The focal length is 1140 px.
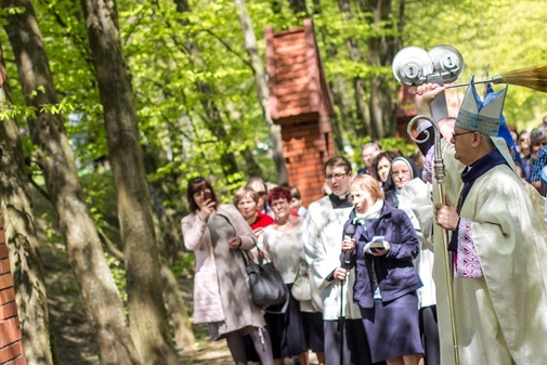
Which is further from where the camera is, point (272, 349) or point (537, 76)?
point (272, 349)

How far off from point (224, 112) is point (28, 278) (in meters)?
13.0

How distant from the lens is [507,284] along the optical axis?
7.28m

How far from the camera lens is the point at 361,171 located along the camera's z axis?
44.7 feet

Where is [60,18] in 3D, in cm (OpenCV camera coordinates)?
(-363, -278, 1915)

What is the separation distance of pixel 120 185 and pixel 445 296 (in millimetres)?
6641

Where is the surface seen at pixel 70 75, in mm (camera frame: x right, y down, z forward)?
(-3440, -1822, 19145)

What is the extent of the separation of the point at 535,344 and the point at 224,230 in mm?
5768

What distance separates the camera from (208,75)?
733 inches

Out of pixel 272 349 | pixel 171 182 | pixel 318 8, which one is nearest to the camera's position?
pixel 272 349

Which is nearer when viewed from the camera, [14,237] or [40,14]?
[14,237]

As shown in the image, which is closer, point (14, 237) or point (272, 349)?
point (14, 237)

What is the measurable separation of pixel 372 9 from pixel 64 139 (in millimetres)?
14669

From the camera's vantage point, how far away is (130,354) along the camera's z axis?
13673 mm

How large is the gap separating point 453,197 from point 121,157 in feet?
22.0

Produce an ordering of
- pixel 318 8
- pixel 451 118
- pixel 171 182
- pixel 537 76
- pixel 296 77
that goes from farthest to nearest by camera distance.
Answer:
pixel 318 8 > pixel 171 182 > pixel 296 77 > pixel 451 118 > pixel 537 76

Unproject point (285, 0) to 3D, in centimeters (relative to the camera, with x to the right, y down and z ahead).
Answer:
(30, -453, 2821)

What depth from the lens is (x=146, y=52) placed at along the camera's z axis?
20.5m

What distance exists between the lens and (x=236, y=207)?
1397cm

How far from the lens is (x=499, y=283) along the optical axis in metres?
7.28

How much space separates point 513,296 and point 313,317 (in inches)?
221

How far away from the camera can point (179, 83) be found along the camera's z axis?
1900 cm

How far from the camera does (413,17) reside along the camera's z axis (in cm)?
3337
